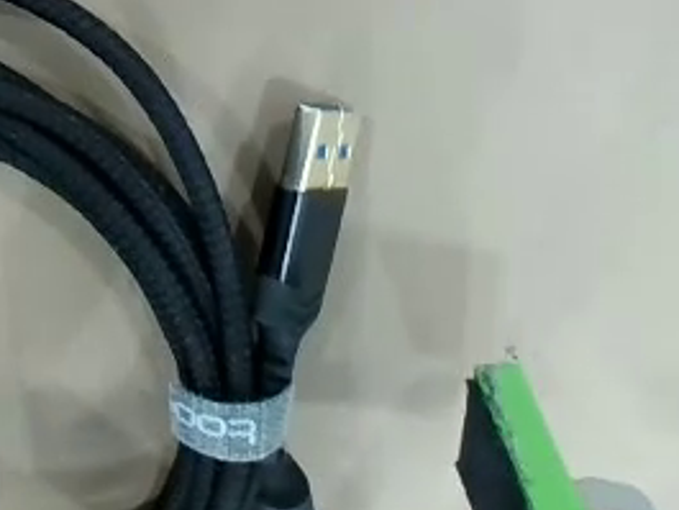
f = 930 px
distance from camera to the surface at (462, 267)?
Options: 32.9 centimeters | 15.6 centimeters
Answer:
15.6 centimeters
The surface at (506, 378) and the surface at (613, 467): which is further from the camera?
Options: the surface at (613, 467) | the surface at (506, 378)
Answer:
the surface at (613, 467)
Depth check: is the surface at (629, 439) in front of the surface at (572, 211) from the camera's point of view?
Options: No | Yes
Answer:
No
